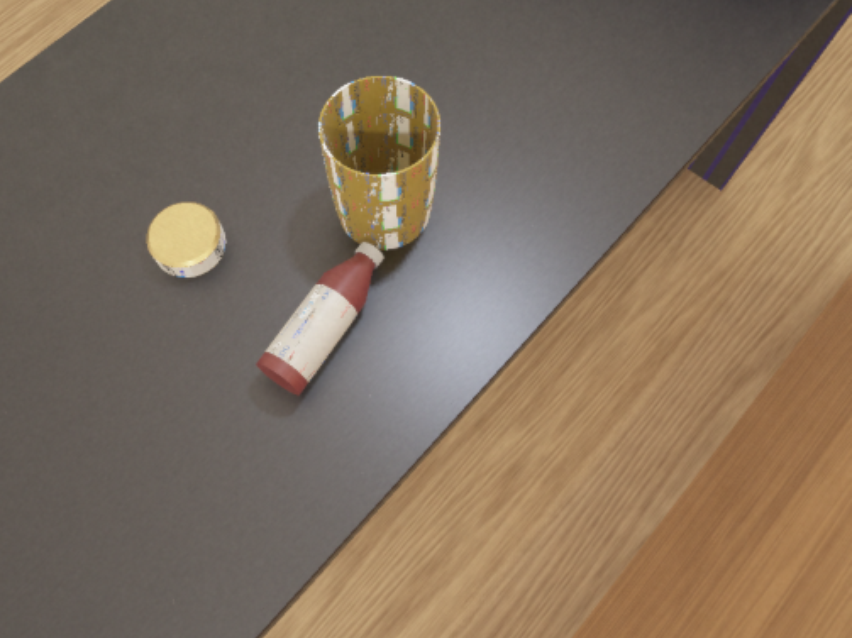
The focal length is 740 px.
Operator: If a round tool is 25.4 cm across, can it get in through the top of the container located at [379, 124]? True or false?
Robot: false
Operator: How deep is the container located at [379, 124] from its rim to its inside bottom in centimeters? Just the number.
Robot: 15.7
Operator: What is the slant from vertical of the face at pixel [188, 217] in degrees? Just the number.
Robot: 90
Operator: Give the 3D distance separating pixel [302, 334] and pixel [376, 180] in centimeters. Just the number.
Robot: 17.5
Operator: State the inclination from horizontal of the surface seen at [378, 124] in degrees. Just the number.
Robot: 89
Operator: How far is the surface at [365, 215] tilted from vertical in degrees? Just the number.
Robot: 2
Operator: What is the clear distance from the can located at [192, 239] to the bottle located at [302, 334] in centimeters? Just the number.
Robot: 12.3
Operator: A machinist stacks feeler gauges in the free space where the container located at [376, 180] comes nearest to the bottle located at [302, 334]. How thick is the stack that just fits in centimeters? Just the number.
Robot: 1.1
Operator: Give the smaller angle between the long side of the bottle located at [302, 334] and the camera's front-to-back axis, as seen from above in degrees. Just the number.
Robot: 29
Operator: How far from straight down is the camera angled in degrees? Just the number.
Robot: 22
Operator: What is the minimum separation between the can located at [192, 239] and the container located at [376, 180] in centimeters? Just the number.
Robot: 13.3
